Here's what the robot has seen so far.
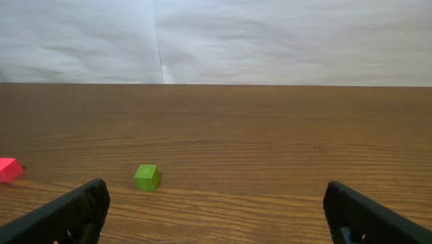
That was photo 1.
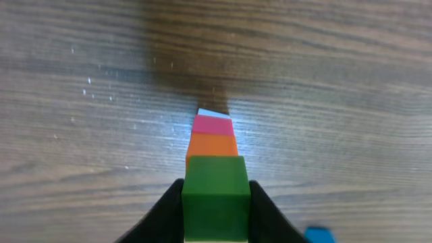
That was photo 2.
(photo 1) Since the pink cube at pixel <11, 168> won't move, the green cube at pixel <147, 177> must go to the left in the image to meet it.
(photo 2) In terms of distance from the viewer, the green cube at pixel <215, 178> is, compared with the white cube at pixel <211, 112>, closer.
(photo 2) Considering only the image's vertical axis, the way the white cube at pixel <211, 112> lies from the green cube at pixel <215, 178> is up.
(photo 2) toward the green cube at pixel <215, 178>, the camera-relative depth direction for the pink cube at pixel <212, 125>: closer
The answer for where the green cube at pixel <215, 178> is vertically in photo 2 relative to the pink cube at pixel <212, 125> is down.
